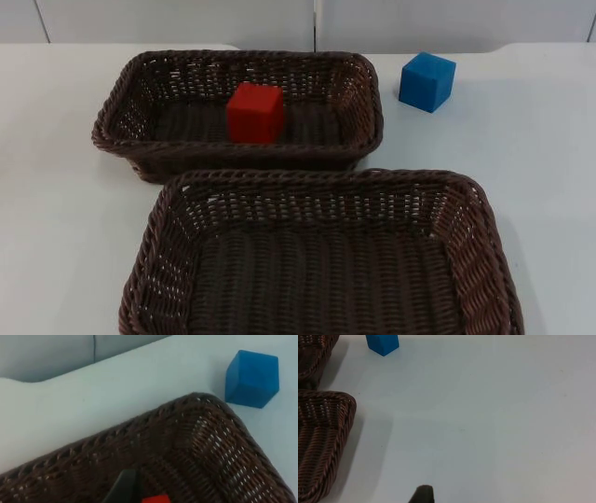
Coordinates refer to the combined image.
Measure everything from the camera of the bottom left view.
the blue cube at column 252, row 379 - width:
69 millimetres
